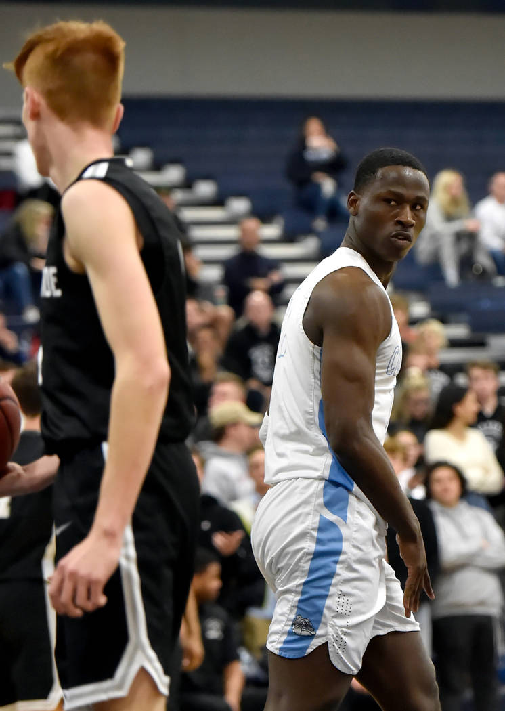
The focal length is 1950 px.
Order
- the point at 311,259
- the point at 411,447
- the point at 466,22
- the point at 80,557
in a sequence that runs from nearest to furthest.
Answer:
the point at 80,557 < the point at 411,447 < the point at 311,259 < the point at 466,22

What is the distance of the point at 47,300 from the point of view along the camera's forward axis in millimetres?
4076

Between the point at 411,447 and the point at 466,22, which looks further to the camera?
the point at 466,22

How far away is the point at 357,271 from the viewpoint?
533cm

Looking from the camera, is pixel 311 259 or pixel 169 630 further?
pixel 311 259

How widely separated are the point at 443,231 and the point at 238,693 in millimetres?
11133

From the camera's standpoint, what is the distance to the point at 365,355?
5135 mm

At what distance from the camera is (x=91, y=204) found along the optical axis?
152 inches

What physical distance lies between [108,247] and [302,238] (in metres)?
19.7

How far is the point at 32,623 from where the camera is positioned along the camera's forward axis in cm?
732

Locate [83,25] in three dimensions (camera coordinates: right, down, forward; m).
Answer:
(-0.36, -0.70, 4.11)

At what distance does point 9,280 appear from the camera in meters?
16.4

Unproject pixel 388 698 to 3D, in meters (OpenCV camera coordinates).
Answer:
(0.38, 0.95, 5.39)

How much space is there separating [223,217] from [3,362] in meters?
13.4

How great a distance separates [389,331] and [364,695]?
570cm

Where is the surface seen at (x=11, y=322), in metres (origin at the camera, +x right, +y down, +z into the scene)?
(-1.92, -0.26, 15.55)

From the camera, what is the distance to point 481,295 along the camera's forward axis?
835 inches

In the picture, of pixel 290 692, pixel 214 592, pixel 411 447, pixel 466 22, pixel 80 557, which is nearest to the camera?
pixel 80 557

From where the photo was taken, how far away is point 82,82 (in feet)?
13.2

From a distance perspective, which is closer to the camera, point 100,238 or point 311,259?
point 100,238

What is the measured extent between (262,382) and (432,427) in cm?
296

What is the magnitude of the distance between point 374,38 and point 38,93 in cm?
2577

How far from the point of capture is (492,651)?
11.5 metres
